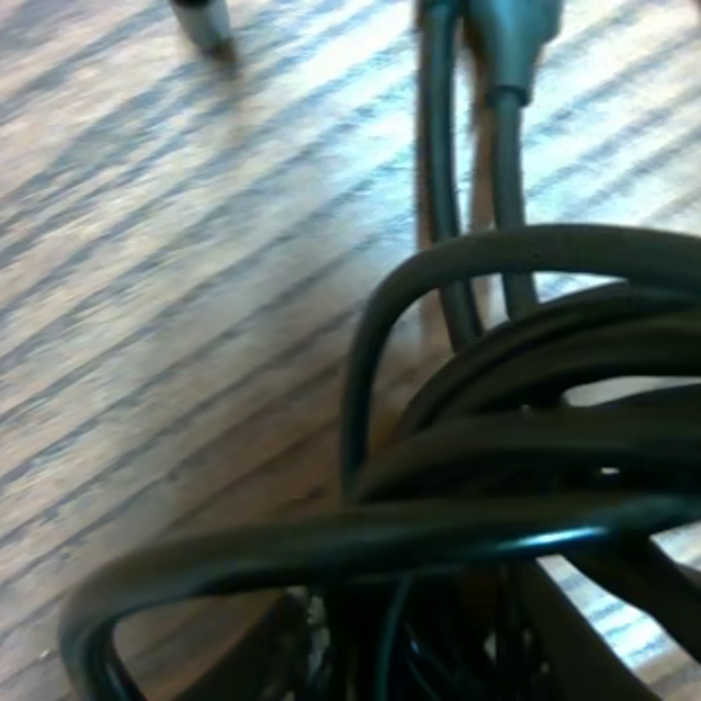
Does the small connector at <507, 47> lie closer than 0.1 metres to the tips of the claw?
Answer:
Yes
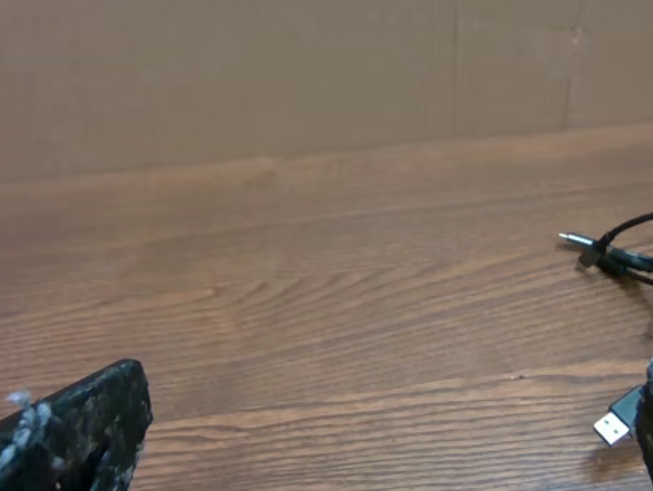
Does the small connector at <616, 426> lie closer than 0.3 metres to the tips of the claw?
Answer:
Yes
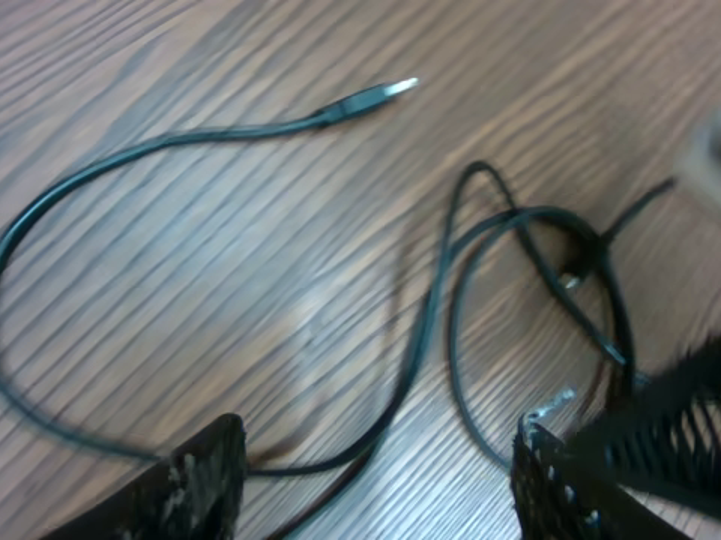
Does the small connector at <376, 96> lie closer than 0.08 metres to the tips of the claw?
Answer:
No
